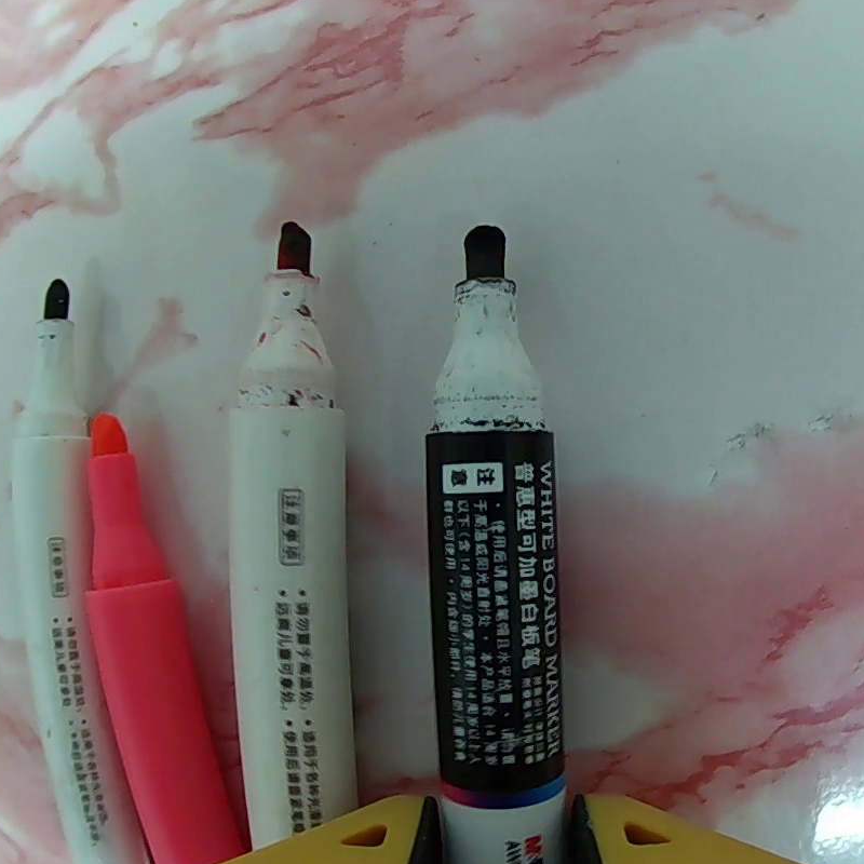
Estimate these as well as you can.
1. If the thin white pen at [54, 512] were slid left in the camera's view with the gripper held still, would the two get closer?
no
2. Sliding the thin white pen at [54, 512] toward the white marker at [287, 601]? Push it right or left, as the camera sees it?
right
